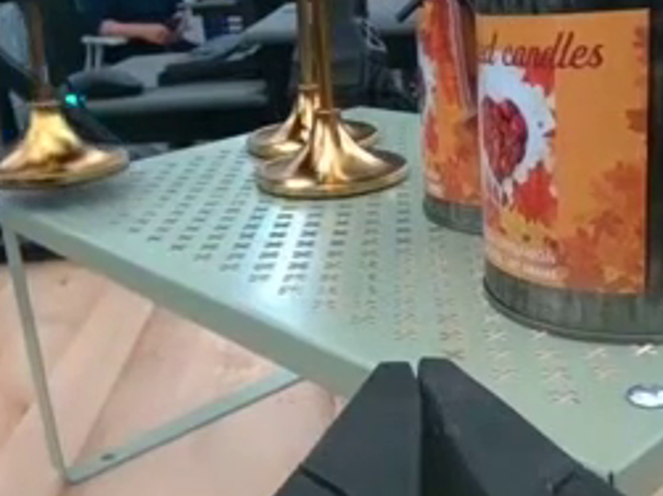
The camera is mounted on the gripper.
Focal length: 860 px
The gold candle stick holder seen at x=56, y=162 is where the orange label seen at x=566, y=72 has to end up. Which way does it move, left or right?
Left
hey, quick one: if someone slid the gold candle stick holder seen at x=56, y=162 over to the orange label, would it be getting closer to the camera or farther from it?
Closer
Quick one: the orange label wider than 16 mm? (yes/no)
Yes
